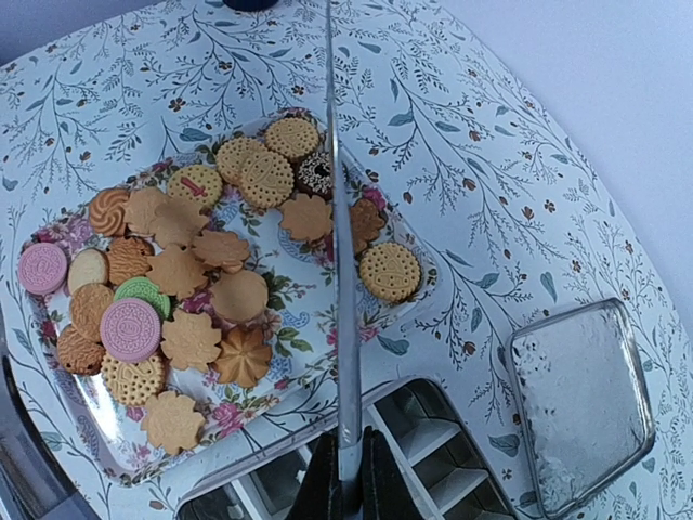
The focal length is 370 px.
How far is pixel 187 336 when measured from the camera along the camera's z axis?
0.23 m

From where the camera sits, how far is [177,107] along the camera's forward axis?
0.32m

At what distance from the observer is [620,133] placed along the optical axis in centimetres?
37.6

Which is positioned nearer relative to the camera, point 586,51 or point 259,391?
point 259,391

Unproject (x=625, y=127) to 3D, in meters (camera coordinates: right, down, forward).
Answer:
(0.360, -0.170, 0.366)

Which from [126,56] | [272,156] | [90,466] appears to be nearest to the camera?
[90,466]

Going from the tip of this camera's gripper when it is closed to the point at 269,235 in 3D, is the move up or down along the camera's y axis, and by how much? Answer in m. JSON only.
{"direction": "up", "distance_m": 0.070}

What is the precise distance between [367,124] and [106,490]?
0.40m

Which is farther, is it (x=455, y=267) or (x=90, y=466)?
(x=455, y=267)

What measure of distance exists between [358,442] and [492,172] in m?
0.36

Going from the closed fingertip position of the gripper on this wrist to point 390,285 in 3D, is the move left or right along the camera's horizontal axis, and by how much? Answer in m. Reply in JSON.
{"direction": "right", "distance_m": 0.031}

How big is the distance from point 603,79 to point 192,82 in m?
0.50

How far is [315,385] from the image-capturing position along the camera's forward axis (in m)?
0.25

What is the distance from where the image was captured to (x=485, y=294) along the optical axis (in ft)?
1.02

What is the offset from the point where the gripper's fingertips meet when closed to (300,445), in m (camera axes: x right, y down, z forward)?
(-0.028, 0.051, 0.090)

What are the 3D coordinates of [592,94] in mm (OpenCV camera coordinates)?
(327, -218, 385)

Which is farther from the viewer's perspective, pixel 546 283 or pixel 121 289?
pixel 546 283

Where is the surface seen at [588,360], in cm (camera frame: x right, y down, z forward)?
(23.9, 10.2, 30.4)

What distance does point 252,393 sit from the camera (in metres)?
0.24

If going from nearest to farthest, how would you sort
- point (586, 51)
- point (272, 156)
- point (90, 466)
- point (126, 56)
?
point (90, 466) < point (272, 156) < point (126, 56) < point (586, 51)

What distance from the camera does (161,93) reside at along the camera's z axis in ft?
1.06

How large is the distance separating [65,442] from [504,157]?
1.629 feet

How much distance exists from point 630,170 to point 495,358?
0.34 meters

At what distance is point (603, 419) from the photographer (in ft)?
0.93

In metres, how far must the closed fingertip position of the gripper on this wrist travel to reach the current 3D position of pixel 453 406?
0.14

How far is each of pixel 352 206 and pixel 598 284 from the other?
0.29 m

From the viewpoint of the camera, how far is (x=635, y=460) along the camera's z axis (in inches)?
10.52
